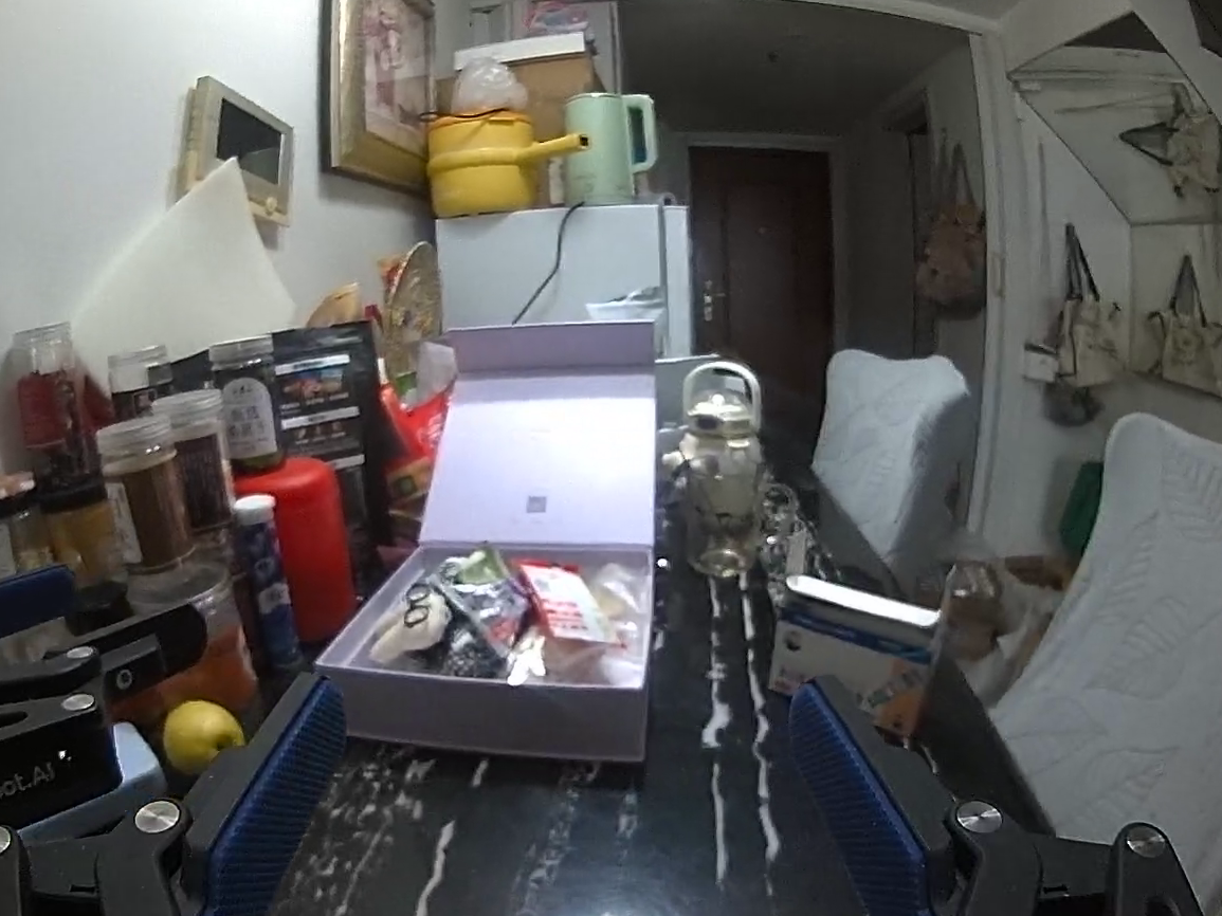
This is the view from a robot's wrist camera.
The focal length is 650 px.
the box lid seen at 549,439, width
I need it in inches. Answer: 8.8 inches.
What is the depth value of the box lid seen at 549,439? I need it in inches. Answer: 26.0 inches.
